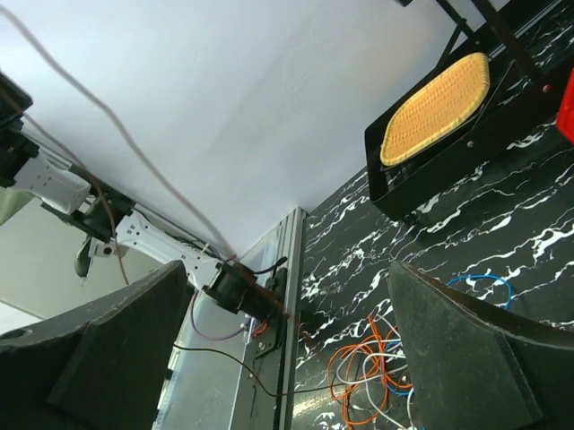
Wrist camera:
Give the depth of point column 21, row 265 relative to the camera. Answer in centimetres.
approximately 195.9 cm
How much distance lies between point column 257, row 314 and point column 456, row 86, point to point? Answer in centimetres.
approximately 54.1 cm
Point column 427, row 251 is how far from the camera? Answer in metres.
approximately 0.474 m
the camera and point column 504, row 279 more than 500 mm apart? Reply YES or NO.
NO
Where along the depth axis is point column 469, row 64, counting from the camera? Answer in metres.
approximately 0.567 m
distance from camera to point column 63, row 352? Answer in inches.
approximately 2.6 in
